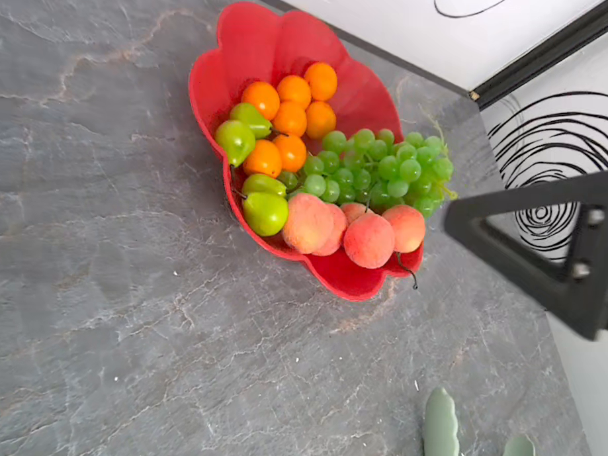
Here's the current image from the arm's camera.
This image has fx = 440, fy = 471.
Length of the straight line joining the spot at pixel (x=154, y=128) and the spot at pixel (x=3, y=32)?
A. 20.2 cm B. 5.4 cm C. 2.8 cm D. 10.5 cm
D.
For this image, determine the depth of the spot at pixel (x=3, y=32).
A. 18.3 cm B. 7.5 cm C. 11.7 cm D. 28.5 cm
D.
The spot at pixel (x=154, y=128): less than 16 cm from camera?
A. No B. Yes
A.
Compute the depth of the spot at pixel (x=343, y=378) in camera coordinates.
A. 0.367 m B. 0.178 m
A.
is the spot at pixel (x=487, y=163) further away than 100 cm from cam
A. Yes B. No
B.
